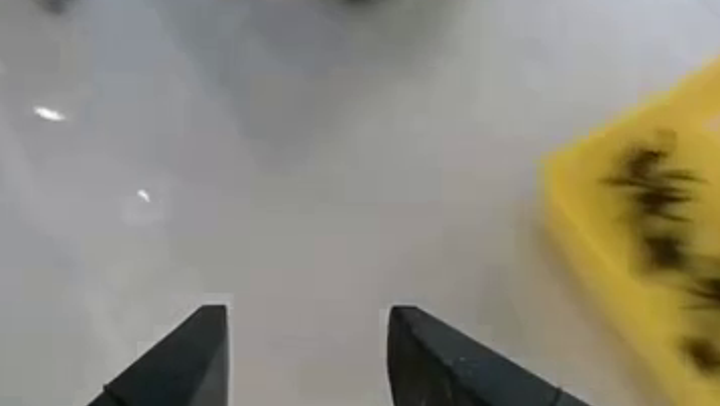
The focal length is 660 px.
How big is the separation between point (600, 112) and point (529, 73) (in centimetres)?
3.9

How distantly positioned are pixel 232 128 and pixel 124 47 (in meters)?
0.077

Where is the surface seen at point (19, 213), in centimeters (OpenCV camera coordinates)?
(-17.4, 0.5, 31.5)

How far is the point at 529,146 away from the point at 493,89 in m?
0.034

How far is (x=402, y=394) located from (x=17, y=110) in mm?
306

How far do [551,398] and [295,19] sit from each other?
302 mm

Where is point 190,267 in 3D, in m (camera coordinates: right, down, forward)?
(-0.083, 0.031, 0.312)

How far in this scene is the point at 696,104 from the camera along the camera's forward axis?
0.311m

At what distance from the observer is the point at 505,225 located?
0.326 meters

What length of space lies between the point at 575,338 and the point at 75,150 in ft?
0.855

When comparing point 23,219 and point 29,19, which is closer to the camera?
point 23,219

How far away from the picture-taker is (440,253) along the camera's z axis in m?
0.321

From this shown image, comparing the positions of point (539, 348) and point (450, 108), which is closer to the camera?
point (539, 348)

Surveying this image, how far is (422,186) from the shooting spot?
0.329 meters

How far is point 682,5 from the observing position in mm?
361

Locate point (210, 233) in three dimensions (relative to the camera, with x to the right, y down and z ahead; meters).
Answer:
(-0.074, 0.015, 0.317)

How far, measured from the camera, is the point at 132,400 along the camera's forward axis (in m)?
0.068

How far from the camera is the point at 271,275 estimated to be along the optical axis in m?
0.313

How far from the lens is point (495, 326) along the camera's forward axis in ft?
1.027

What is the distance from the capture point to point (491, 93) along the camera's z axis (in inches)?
13.53

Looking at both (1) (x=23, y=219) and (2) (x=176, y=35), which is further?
(2) (x=176, y=35)
